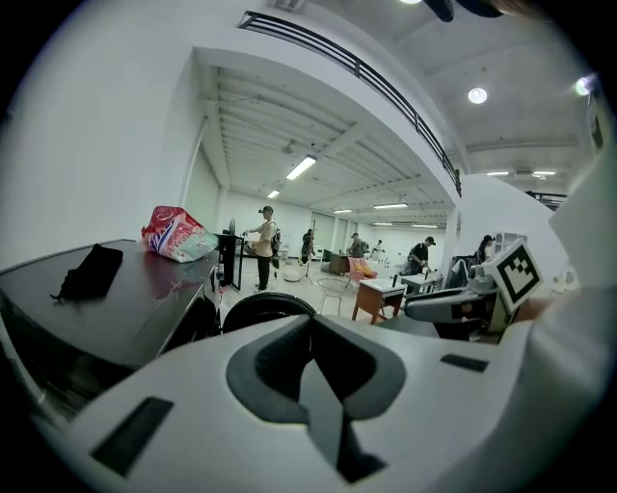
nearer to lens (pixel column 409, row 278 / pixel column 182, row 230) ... pixel column 182, row 230
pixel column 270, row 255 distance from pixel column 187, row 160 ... 2.05 m
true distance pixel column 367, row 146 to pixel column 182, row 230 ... 2.76 m
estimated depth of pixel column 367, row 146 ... 2.11 m
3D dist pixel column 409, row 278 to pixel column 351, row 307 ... 1.29 m
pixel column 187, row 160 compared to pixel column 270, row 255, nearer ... pixel column 187, row 160
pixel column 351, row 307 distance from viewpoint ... 2.69 m
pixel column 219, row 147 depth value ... 2.37 m
